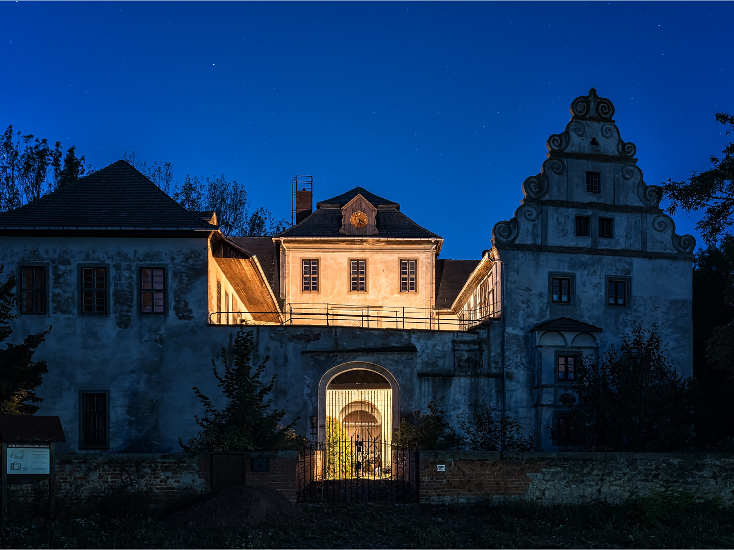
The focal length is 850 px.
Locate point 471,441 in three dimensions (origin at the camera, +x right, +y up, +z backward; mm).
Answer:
(3262, -5184, -26564)

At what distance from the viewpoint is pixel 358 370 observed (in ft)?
99.9

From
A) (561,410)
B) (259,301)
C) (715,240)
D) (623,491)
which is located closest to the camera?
(623,491)

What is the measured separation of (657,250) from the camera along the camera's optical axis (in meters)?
30.9

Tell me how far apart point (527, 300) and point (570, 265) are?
2089 millimetres

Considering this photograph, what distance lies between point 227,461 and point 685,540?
9.33 meters

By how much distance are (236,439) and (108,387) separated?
9250 millimetres

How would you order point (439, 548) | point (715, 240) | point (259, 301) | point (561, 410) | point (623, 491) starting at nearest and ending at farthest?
1. point (439, 548)
2. point (623, 491)
3. point (715, 240)
4. point (561, 410)
5. point (259, 301)

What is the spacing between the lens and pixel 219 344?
26785 mm

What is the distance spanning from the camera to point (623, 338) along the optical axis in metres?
29.9

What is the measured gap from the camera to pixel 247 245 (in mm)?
42944

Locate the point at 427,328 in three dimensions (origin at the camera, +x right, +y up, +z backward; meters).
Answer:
(2.78, -2.44, -38.97)

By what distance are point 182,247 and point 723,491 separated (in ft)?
55.2

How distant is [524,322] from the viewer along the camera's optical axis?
29695 mm

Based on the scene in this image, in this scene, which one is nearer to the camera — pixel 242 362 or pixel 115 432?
pixel 242 362

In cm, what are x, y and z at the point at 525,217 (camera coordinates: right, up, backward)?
(562, 206, -3032)

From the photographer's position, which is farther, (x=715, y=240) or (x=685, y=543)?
(x=715, y=240)

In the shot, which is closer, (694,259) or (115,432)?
(115,432)

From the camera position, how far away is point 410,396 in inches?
1100

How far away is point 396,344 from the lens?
28417 millimetres

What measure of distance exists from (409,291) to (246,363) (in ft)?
54.9

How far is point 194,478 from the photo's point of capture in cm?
1779

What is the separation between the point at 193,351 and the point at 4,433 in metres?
10.4
